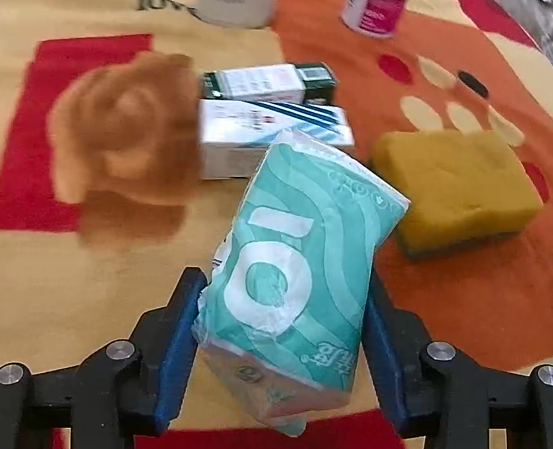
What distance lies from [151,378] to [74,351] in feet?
0.274

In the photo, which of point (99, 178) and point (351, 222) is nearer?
point (351, 222)

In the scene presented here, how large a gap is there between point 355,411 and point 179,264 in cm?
9.8

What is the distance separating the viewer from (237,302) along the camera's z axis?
0.100m

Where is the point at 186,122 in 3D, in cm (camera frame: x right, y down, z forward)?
(-5.0, -5.6, 20.5)

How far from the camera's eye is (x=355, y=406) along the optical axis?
0.146 meters

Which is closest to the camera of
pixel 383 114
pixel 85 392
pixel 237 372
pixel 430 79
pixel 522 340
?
pixel 85 392

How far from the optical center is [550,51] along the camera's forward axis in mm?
887

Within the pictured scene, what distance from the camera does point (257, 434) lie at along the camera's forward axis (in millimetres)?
135

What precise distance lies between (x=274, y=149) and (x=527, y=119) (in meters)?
0.273

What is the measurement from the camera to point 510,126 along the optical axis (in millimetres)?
261

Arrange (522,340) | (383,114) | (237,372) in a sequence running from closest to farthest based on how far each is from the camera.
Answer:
(237,372), (522,340), (383,114)

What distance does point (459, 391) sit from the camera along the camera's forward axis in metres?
0.068

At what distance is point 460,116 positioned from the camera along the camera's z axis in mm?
255

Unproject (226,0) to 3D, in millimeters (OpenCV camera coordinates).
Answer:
(-36, -160, 240)

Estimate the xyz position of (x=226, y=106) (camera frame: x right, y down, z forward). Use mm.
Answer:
(-24, -55, 175)

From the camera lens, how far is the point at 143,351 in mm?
83

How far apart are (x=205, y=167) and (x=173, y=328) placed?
10.1 cm

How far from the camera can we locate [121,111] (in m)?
0.200

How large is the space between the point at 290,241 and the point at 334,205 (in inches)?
0.67

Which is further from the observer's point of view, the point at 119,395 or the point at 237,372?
the point at 237,372

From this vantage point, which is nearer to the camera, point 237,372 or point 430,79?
point 237,372

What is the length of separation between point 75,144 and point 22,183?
37mm
